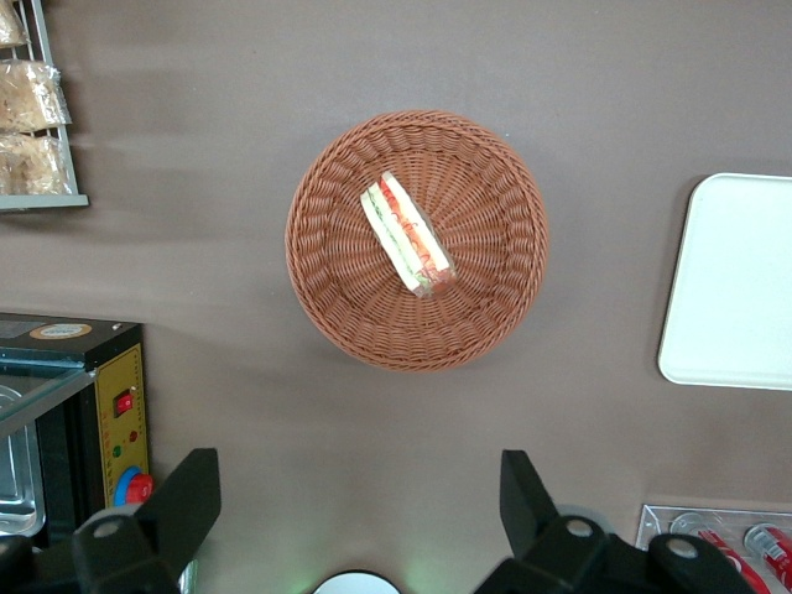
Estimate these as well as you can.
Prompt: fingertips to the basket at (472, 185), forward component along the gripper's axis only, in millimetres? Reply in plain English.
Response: The basket at (472, 185) lies ahead of the gripper tips, along the gripper axis, by 420 millimetres.

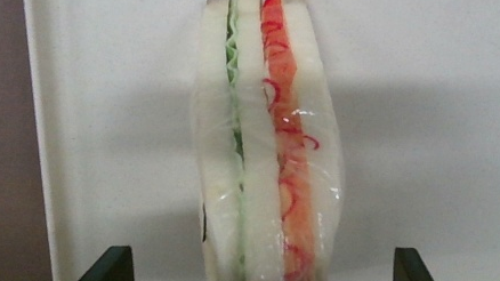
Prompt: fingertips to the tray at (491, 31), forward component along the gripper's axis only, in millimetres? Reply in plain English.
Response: The tray at (491, 31) lies ahead of the gripper tips, along the gripper axis, by 83 millimetres.

